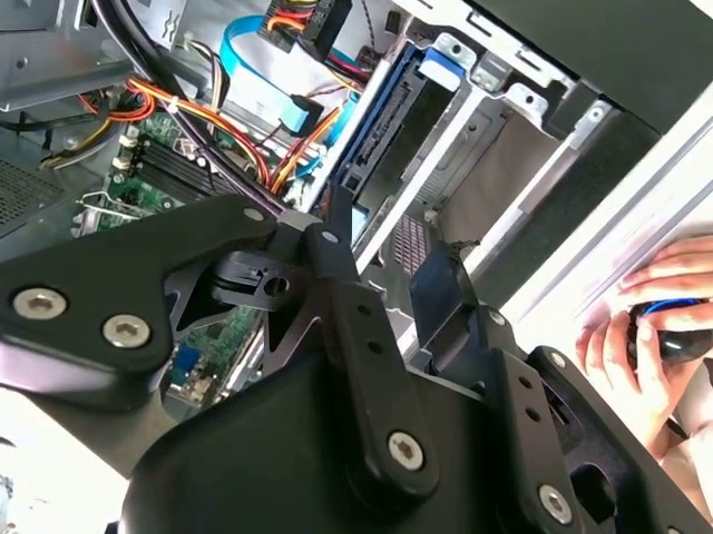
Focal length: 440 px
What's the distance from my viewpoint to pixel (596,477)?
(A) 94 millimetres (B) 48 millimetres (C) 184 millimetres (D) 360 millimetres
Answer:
(A) 94 millimetres
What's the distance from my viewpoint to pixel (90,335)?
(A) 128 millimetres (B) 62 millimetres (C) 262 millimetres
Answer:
(B) 62 millimetres
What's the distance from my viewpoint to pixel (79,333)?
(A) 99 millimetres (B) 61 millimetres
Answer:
(B) 61 millimetres
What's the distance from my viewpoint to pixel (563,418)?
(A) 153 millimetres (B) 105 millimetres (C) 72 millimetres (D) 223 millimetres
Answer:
(B) 105 millimetres
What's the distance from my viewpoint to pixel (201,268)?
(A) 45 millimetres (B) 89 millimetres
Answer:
(B) 89 millimetres
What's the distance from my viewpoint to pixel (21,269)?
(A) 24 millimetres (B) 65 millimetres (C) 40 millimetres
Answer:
(B) 65 millimetres
